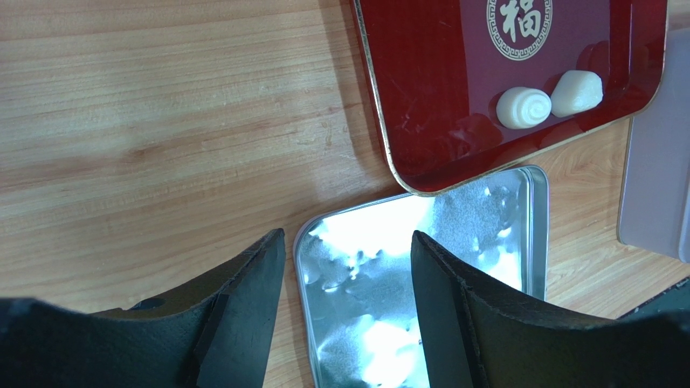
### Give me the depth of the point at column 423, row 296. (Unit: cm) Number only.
12.3

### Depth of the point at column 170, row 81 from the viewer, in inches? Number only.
6.0

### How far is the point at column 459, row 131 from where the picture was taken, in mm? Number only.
217

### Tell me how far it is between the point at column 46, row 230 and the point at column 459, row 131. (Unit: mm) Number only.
215

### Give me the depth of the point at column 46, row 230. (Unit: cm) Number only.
14.5

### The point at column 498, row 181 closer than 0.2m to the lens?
no

